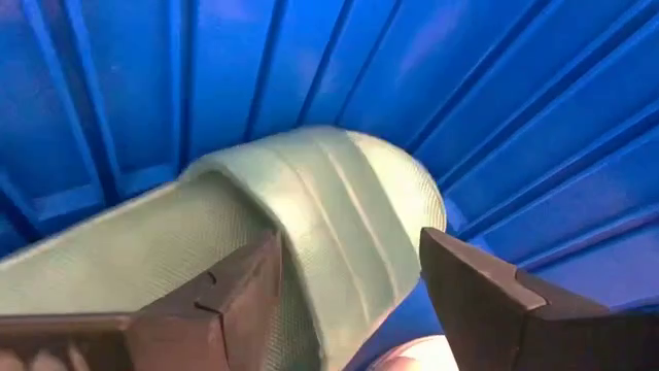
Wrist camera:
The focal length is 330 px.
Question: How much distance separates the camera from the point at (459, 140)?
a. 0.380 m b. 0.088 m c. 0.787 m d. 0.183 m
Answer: d.

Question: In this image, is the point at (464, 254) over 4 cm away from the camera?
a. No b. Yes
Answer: b.

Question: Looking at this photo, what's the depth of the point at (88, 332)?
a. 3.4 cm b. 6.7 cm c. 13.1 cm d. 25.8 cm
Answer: a.

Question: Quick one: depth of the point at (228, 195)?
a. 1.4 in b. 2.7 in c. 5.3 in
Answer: c.

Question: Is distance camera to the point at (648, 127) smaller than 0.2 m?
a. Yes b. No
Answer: a.

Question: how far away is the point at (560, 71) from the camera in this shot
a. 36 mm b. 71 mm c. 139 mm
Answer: c.

